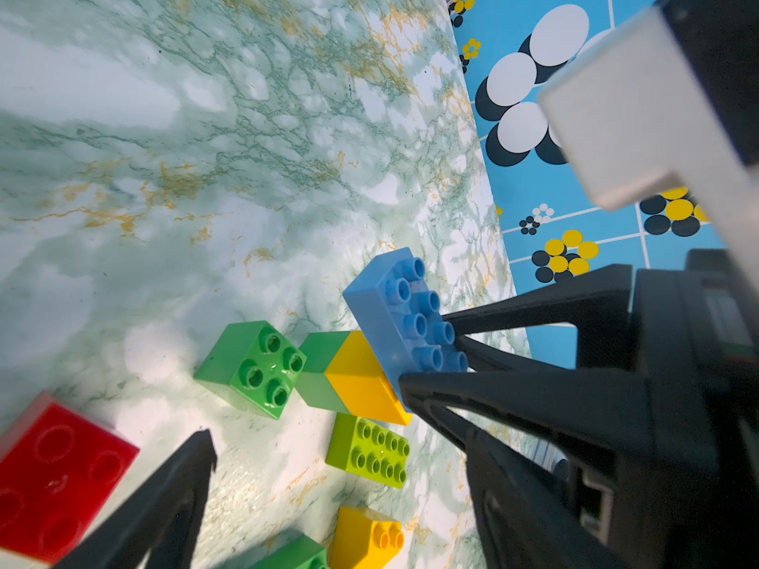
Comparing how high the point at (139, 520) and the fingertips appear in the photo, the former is lower.
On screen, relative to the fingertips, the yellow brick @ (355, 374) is higher.
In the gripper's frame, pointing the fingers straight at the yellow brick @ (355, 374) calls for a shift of 1 cm to the right and 3 cm down.
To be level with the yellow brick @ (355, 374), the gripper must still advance 6 cm.
